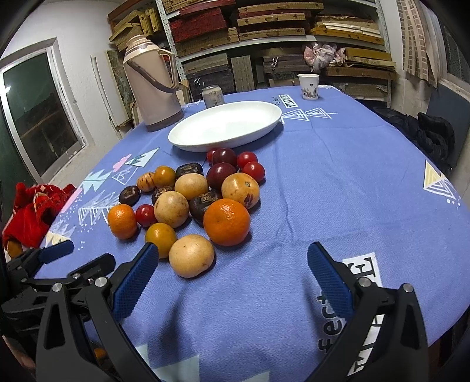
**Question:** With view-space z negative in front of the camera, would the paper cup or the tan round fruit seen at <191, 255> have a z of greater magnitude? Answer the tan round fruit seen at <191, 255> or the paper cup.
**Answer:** the paper cup

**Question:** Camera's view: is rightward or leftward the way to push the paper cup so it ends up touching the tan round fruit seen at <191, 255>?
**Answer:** leftward

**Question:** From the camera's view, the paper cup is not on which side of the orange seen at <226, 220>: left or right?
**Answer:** left

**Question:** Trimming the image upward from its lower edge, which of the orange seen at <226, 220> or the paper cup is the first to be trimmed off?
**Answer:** the orange

